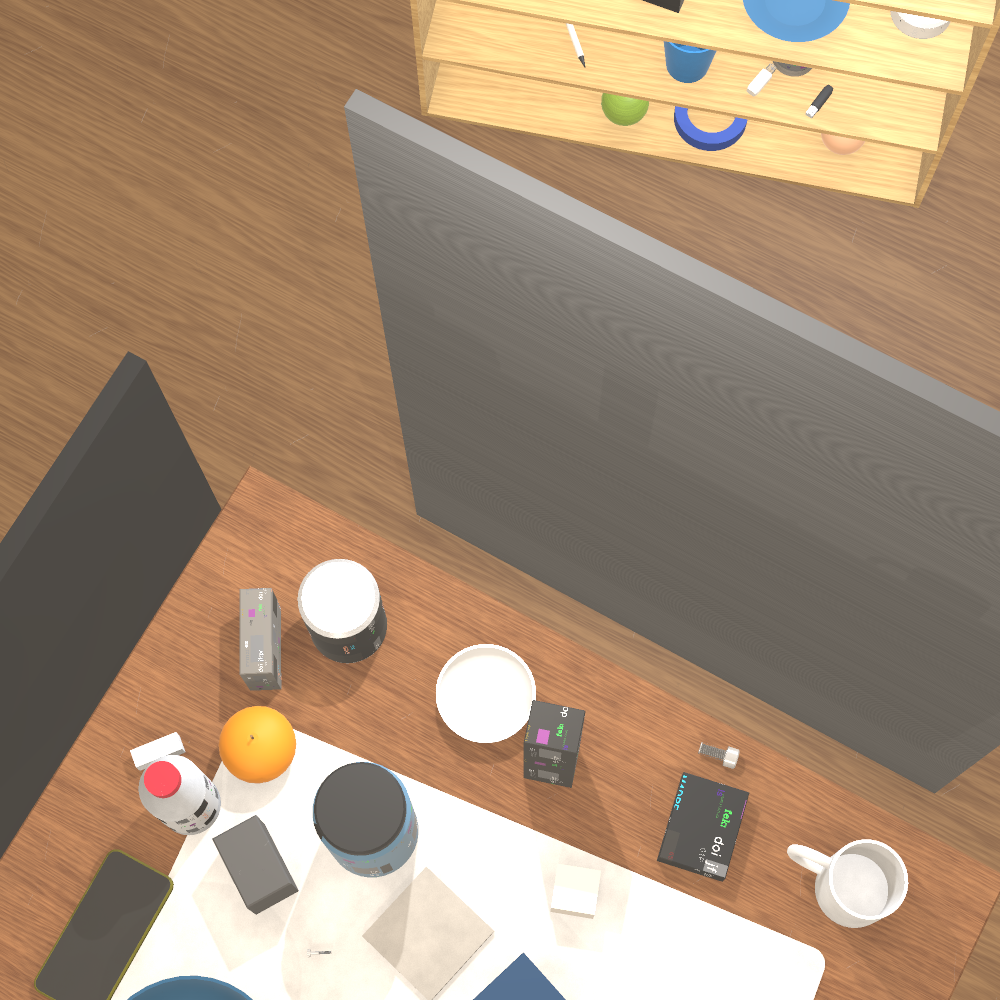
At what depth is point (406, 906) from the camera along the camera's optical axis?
172.7cm

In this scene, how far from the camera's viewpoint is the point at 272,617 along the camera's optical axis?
175.2cm

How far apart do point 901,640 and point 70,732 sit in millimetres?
928

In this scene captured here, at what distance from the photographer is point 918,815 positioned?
264.6 cm

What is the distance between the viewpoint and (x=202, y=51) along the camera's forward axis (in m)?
3.022

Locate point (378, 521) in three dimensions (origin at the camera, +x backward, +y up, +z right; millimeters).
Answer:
(-2784, -31, -178)

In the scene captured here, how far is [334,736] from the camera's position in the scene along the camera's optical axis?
178.5 cm

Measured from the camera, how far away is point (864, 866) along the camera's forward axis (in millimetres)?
1739

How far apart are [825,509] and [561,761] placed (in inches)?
16.94

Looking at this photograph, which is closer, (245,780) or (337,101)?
(245,780)

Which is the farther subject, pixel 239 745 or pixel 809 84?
pixel 809 84

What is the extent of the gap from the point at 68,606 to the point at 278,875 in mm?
383

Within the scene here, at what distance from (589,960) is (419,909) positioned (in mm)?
160

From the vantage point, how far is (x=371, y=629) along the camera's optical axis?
172.8 centimetres

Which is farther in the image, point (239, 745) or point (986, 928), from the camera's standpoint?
point (986, 928)

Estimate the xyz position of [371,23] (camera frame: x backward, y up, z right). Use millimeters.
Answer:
(-3034, 760, -205)

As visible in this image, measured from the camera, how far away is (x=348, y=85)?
300.1cm
